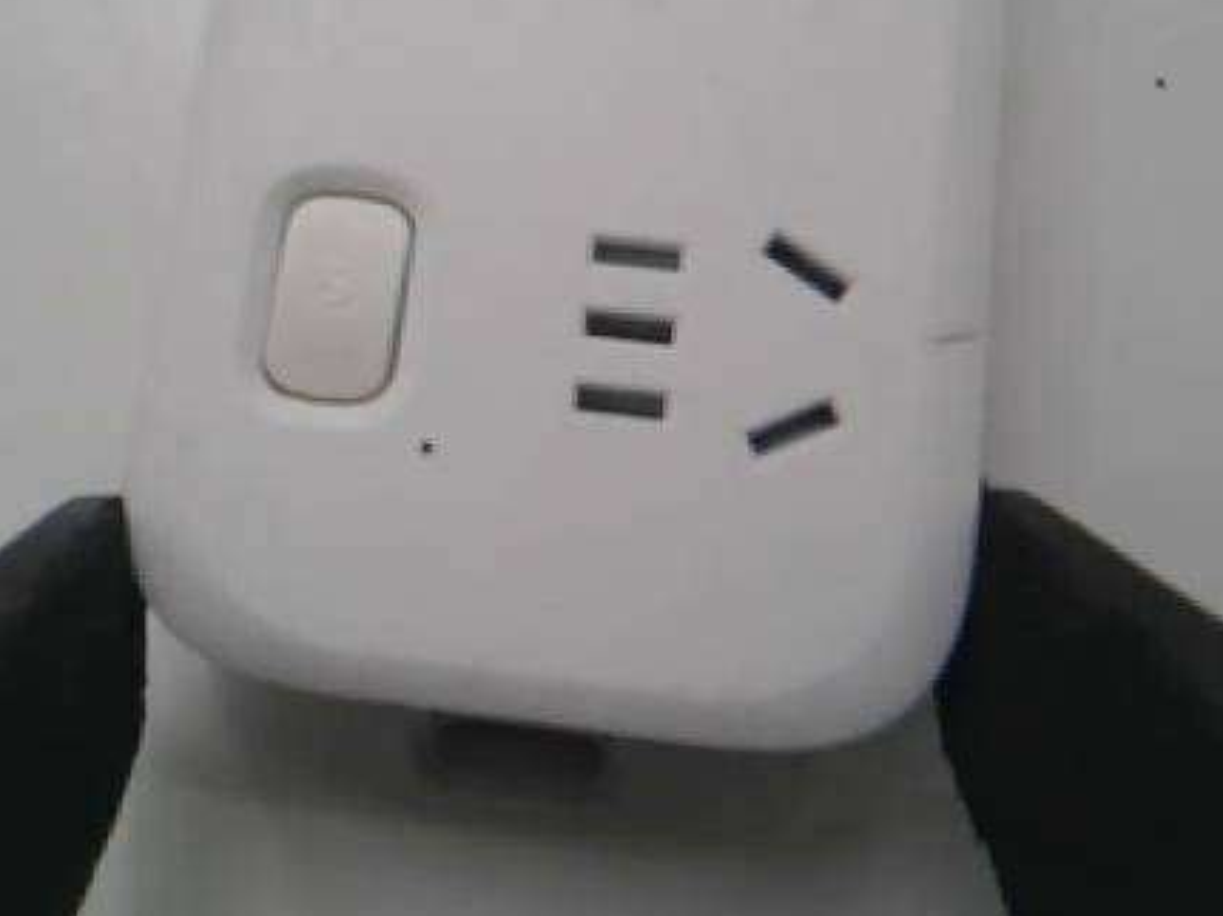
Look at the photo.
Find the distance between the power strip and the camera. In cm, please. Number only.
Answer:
10.9
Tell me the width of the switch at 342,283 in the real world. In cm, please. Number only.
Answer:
1.0
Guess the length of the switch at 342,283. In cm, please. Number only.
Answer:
1.6
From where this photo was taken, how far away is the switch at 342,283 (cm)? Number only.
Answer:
11.2
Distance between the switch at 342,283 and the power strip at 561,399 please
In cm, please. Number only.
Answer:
2.0
